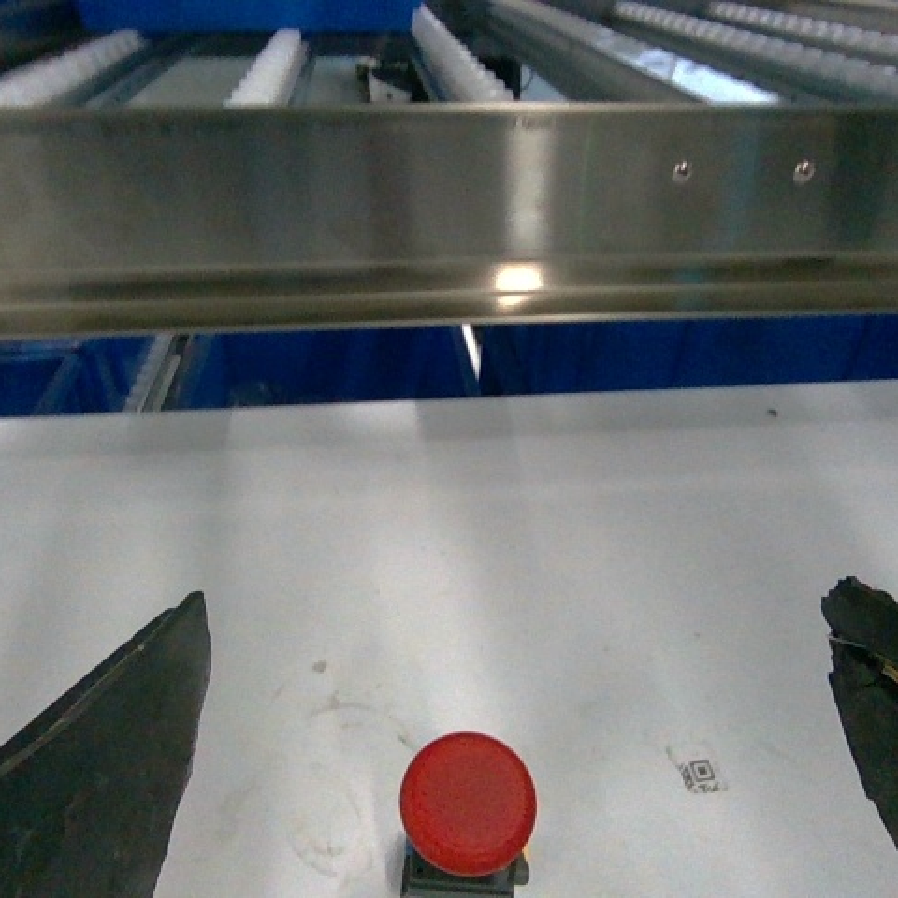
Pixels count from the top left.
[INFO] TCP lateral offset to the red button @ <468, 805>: 0.2cm left
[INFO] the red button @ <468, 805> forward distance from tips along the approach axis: 5.4cm
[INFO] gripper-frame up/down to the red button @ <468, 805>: 11.2cm down
